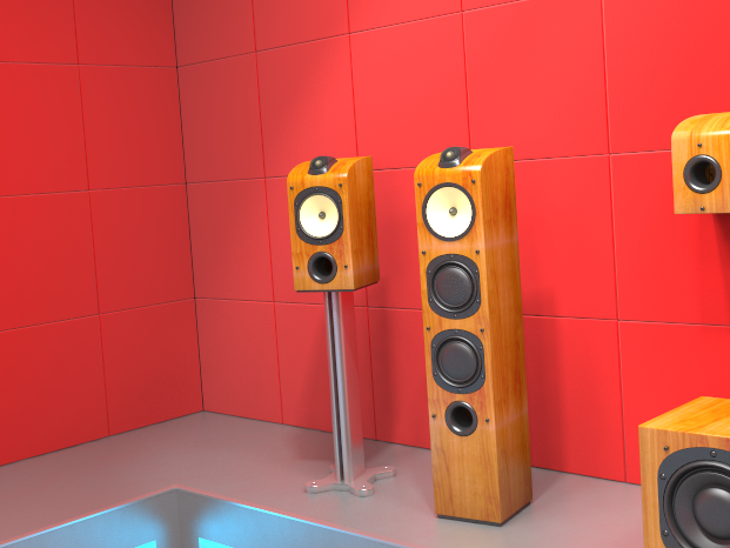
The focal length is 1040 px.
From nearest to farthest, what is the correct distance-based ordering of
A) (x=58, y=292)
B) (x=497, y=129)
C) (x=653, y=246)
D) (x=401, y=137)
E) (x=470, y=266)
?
(x=470, y=266) < (x=653, y=246) < (x=497, y=129) < (x=401, y=137) < (x=58, y=292)

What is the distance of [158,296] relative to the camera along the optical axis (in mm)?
4369

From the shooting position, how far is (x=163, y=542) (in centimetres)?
342

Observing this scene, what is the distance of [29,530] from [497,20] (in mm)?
2144

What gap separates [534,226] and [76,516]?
1693 millimetres

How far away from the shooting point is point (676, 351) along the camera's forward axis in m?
3.09

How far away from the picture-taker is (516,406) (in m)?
3.01

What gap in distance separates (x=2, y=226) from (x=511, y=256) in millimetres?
1956

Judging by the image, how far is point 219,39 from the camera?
13.9 feet

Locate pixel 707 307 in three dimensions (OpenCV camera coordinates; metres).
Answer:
(0.96, 0.09, 3.01)

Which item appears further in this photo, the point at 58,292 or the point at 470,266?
the point at 58,292

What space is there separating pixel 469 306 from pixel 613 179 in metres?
0.64

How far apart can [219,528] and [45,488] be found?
2.16 ft

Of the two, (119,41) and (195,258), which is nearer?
(119,41)

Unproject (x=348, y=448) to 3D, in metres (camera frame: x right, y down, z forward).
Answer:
(-0.05, 0.55, 3.32)

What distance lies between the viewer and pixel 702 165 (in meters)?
2.78

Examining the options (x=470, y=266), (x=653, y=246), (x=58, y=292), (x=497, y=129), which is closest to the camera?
(x=470, y=266)

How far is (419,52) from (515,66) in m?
0.39

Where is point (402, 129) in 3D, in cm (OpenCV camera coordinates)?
(13, -50, 365)

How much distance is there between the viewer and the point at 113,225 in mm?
4188

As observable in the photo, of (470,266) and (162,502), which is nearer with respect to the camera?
(470,266)

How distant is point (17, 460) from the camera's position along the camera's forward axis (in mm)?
3884

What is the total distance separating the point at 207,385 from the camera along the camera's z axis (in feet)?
14.9
